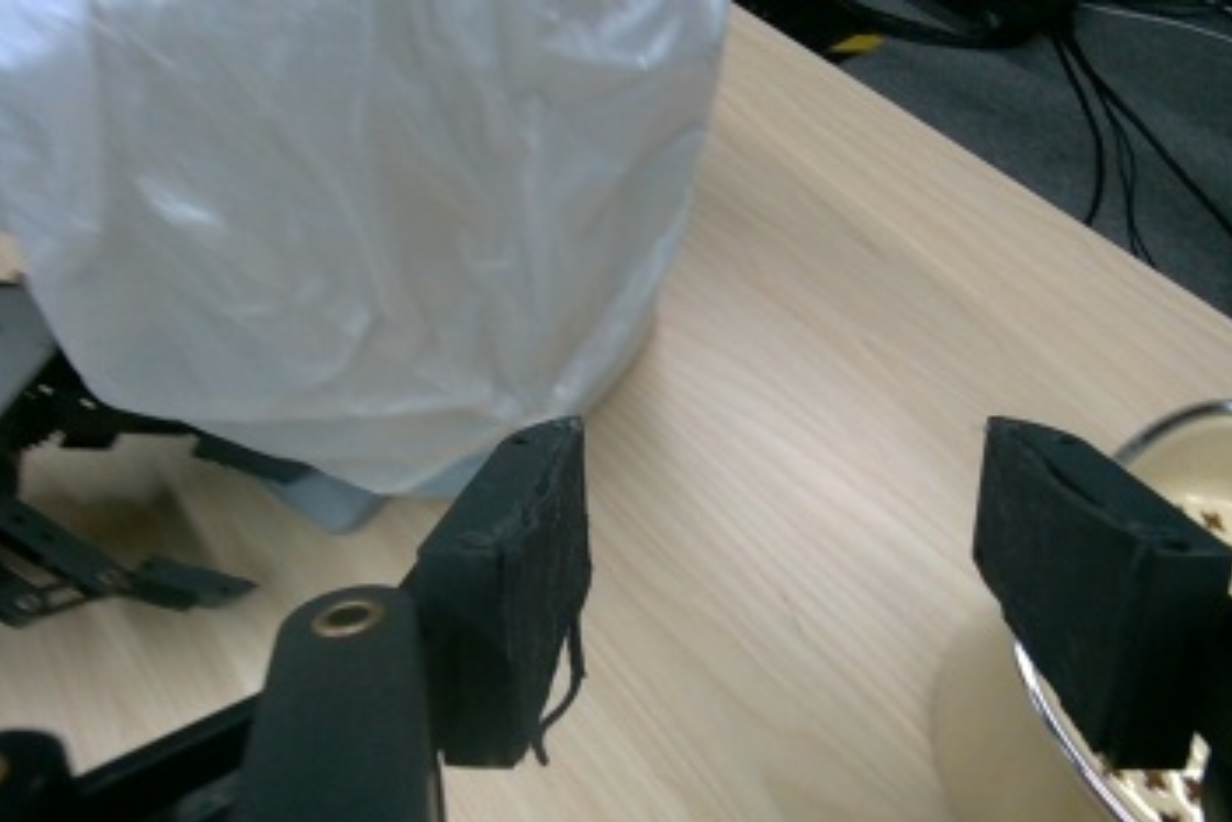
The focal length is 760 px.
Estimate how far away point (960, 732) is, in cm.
30.2
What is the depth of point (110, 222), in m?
0.168
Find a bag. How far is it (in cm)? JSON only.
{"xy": [362, 211], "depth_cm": 18.7}
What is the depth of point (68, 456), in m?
0.353
